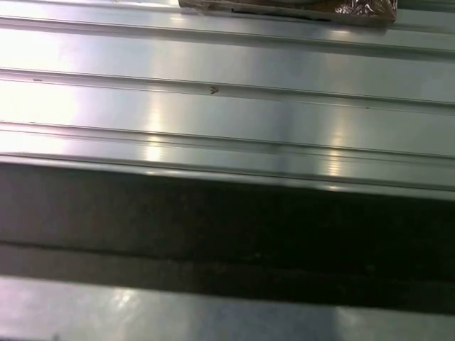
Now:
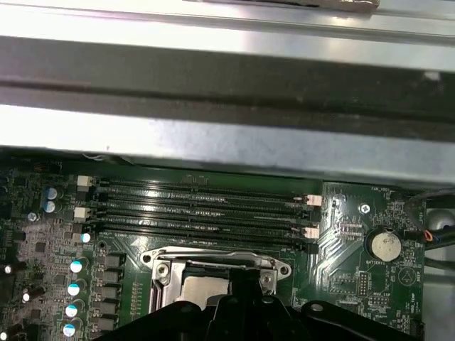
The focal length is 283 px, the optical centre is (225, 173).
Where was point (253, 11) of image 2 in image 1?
[258, 26]
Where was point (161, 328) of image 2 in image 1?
out of view
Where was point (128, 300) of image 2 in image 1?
out of view
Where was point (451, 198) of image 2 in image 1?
out of view
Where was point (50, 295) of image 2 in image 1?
out of view
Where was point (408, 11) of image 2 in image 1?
[428, 26]
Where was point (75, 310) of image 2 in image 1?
out of view
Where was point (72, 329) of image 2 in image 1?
out of view
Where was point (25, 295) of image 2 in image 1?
out of view
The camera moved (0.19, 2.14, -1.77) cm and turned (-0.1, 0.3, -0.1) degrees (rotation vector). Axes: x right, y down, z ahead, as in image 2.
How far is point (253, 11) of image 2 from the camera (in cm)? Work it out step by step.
In image 1: (258, 26)
Lens distortion: small
Corrected for the turn = (258, 26) rotated by (0.1, -0.3, 0.1) degrees = (257, 26)
Parallax in y = 26 - 11 = 15 px
Pixels from centre = 26 - 173 = -147 px
Depth = (focal length * move down - pixels from centre * move ahead) / parallax = (283 * 2.14 - (-147) * (-1.77)) / 15 = (605.62 - 260.19) / 15 = 345.43 / 15 = 23.0 cm
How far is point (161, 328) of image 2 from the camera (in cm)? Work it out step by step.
In image 1: out of view, so can't triangulate
Depth by eye ~ 9.3 cm
